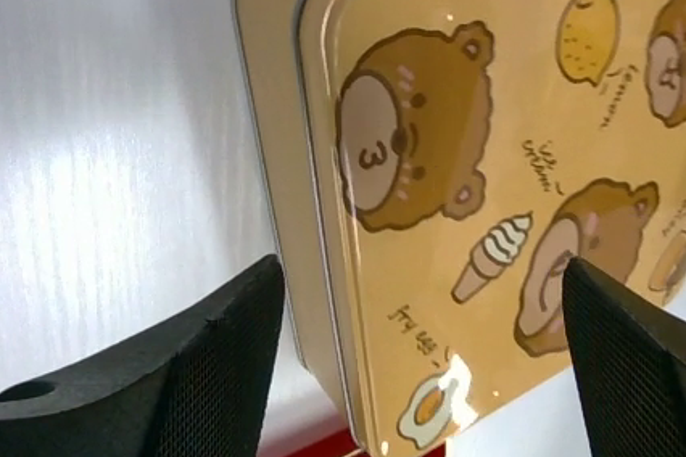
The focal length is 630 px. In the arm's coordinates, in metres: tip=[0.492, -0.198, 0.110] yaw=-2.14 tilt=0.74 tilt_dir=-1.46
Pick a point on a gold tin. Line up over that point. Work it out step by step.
Gold tin: pixel (487, 90)
Where the gripper would land: (350, 217)
Error right in the picture: about 0.045 m
Error up in the picture: about 0.029 m
Picture right, in the arm's axes = (cos(yaw), sin(yaw)) = (cos(-2.14), sin(-2.14)) = (-0.539, -0.842)
Picture up, in the arm's axes = (-sin(yaw), cos(yaw)) = (0.842, -0.539)
Move = error right * picture right + error up * picture up = 0.045 * (-0.539, -0.842) + 0.029 * (0.842, -0.539) = (0.000, -0.054) m
Goal = tip + move = (0.492, -0.198) + (0.000, -0.054) = (0.492, -0.252) m
Length of the move = sqrt(0.000^2 + (-0.054)^2) = 0.054 m
Lined up before moving (within 0.02 m)? 0.054 >= 0.02, so no
